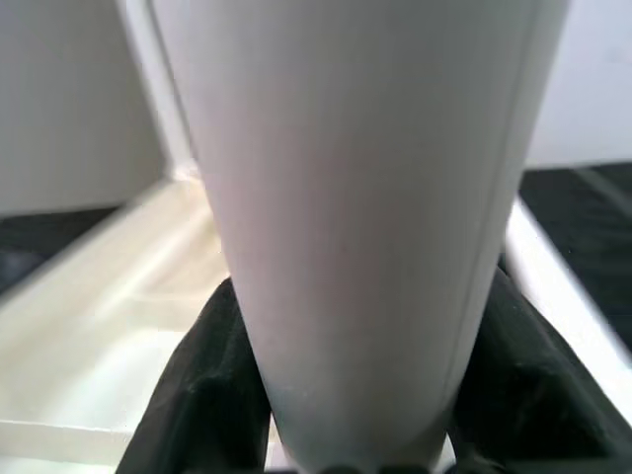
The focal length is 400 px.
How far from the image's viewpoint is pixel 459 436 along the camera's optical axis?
0.215ft

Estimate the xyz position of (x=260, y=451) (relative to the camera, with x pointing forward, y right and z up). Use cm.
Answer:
(6.3, -0.9, -3.5)

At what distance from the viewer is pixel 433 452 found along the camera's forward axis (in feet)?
0.216

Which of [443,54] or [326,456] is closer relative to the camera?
[443,54]

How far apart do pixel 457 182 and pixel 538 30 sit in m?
0.019

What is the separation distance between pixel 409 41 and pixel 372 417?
50 mm

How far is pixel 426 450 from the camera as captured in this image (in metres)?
0.064

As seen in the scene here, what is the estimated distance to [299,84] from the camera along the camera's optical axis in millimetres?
46

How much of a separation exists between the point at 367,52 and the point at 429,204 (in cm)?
2.1

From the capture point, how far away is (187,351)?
0.205ft

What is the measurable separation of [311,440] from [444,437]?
2.3 cm

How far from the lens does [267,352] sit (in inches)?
2.36

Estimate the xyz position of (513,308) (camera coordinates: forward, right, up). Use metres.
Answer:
(0.064, 0.032, -0.012)

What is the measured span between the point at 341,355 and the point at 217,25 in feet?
0.143

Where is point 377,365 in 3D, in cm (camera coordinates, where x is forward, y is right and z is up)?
(5.5, 0.8, -1.8)

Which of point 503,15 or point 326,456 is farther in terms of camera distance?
point 326,456

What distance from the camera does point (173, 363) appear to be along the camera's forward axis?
0.203ft

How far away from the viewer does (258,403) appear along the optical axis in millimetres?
63

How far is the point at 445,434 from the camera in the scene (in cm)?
6.6
